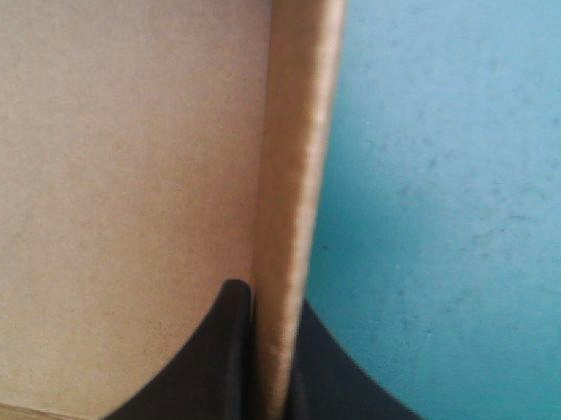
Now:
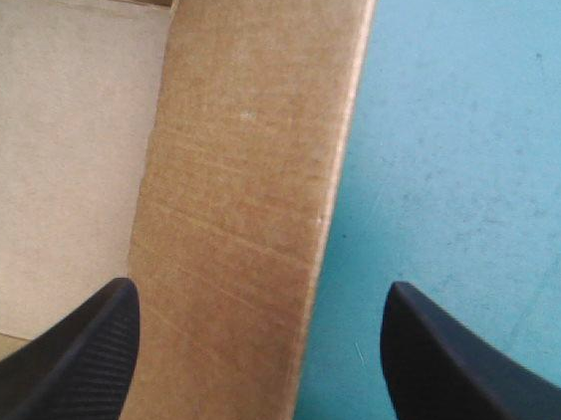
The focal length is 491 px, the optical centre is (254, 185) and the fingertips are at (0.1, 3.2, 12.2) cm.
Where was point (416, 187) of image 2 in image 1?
[416, 178]
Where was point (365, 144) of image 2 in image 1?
[346, 124]
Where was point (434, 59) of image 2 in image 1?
out of view
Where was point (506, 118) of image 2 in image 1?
[537, 77]
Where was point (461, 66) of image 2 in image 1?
[474, 6]
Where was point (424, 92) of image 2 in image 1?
[423, 47]
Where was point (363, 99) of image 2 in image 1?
[343, 64]
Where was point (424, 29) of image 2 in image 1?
out of view
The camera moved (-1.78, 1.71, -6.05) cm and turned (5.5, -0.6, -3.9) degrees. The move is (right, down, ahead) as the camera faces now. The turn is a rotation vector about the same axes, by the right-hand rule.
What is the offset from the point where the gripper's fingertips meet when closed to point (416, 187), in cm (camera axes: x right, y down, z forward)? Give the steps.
Same point in image 1: (416, 178)
Lens distortion: small
Corrected for the turn = (416, 178) rotated by (-5.5, 0.6, 3.9) degrees = (421, 237)
Shift in y = 237 - 187 = 50 px
Pixels from centre = 237 - 185 = 52 px
Depth = (focal length * move down - pixels from centre * move ahead) / shift = (491 * 1.71 - 52 * (-6.05)) / 50 = (839.61 - (-314.6)) / 50 = 1154.21 / 50 = 23.1 cm
Right of the camera = (x - centre x) * depth / focal length = (416 - 254) * 23.1 / 491 = 7.6 cm
Down from the camera = (y - centre y) * depth / focal length = (187 - 185) * 23.1 / 491 = 0.1 cm
From the fingertips = (right, down, depth) - fingertips = (7.6, 0.1, 23.1) - (0.1, 3.2, 12.2) = (7.5, -3.1, 10.9) cm
Between the fingers? no
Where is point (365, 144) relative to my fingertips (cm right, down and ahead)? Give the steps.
Same point in image 1: (346, 124)
Lens distortion: small
Corrected for the turn = (346, 124) rotated by (-5.5, 0.6, 3.9) degrees = (353, 178)
Shift in y = 178 - 144 = 34 px
Pixels from centre = 178 - 185 = -7 px
Depth = (focal length * move down - pixels from centre * move ahead) / shift = (491 * 1.71 - (-7) * (-6.05)) / 34 = (839.61 - 42.35) / 34 = 797.26 / 34 = 23.4 cm
Right of the camera = (x - centre x) * depth / focal length = (365 - 254) * 23.4 / 491 = 5.3 cm
Down from the camera = (y - centre y) * depth / focal length = (144 - 185) * 23.4 / 491 = -2.0 cm
From the fingertips = (right, down, depth) - fingertips = (5.3, -2.0, 23.4) - (0.1, 3.2, 12.2) = (5.2, -5.2, 11.2) cm
Between the fingers? no
